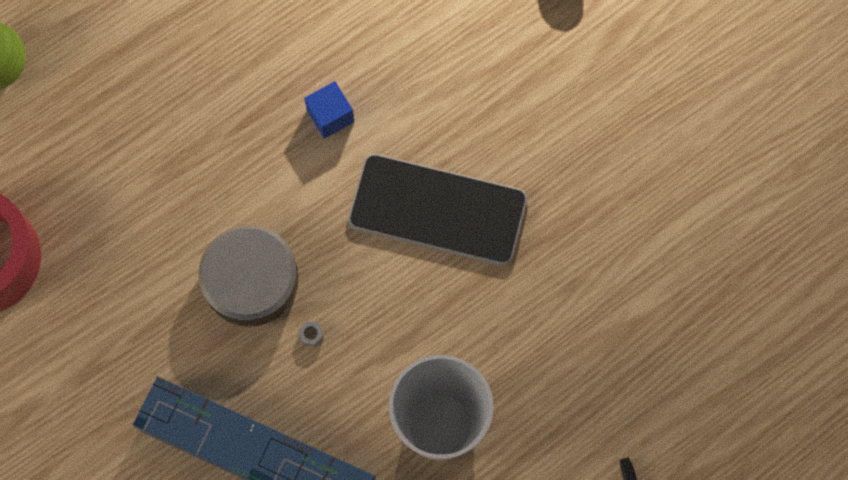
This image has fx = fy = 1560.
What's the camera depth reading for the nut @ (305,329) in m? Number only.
1.37
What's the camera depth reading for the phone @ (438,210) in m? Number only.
1.39
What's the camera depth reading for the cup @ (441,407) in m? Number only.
1.35
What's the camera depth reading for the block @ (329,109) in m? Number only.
1.39
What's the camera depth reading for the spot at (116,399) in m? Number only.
1.36
